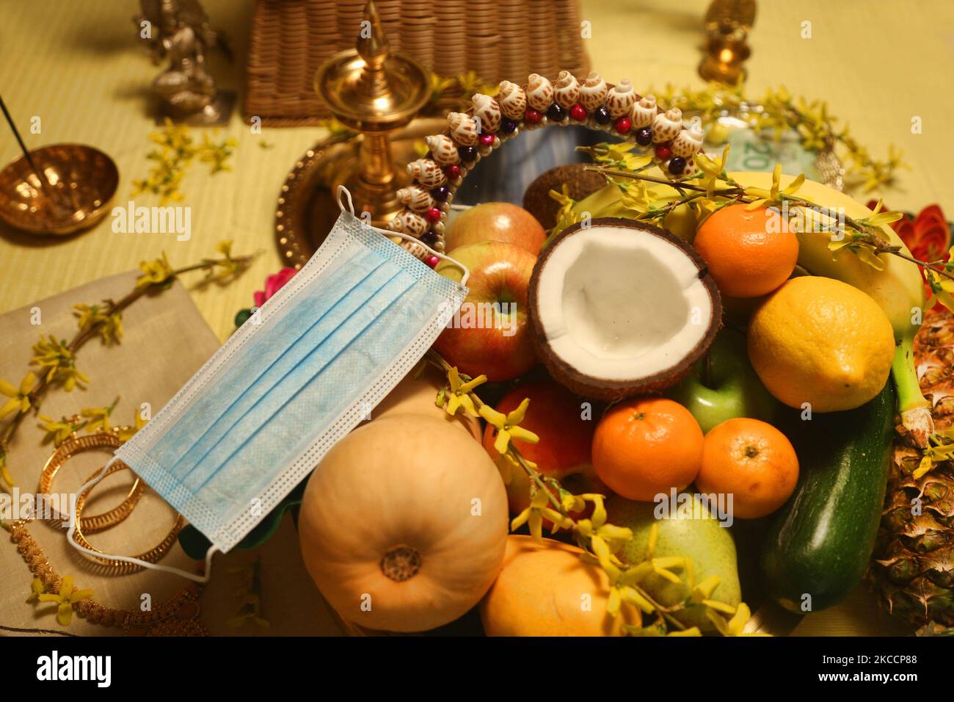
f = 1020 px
measured distance the blue surgical face mask near (292, 383) to the orange pumpkin near (403, 523) - 0.098 metres
measured distance the banana near (872, 282) to the green zucchini near (830, 507) - 0.129 metres
measured distance the spot at pixel (410, 477) to the spot at pixel (362, 579) - 0.053 metres
